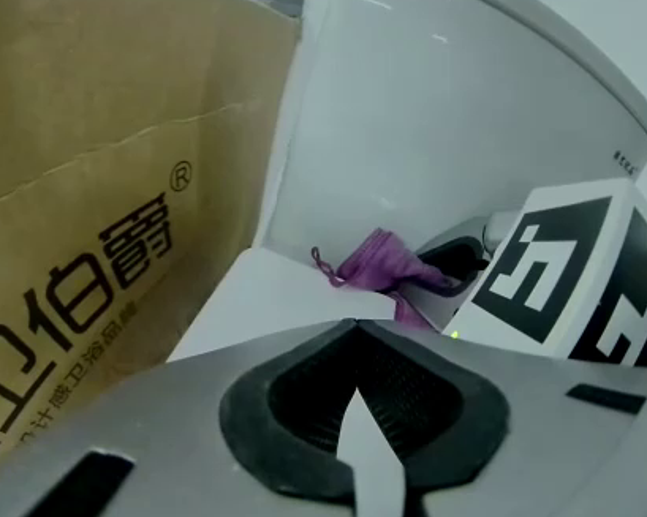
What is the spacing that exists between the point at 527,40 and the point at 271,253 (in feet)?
0.923

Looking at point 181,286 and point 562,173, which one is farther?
point 181,286

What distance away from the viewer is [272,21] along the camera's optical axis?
20.1 centimetres

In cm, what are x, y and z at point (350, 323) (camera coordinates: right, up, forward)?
(1.2, -2.9, 10.8)

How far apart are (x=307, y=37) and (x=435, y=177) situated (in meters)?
0.319

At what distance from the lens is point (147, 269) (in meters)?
0.240

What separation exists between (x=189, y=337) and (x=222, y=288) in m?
0.047

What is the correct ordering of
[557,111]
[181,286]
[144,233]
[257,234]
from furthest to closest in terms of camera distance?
[257,234], [181,286], [144,233], [557,111]

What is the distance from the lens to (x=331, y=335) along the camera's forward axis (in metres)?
0.099

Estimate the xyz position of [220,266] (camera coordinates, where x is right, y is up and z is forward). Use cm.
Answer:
(-18.7, -1.8, 43.3)

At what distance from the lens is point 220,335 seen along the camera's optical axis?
184mm

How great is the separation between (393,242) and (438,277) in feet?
0.191

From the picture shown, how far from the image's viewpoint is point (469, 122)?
14.4cm

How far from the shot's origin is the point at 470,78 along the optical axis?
12.2 cm

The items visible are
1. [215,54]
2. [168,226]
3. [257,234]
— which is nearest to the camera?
[215,54]

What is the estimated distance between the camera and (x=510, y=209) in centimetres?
18.0

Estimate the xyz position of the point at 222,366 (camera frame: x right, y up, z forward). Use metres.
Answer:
(-0.034, -0.037, 0.080)

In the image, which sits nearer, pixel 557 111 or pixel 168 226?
pixel 557 111

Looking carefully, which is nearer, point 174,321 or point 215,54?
point 215,54

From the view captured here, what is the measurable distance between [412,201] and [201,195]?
250 millimetres

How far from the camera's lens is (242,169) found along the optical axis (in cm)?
35.5

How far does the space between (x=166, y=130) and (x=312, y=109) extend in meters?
0.134

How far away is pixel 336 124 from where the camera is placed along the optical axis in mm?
177
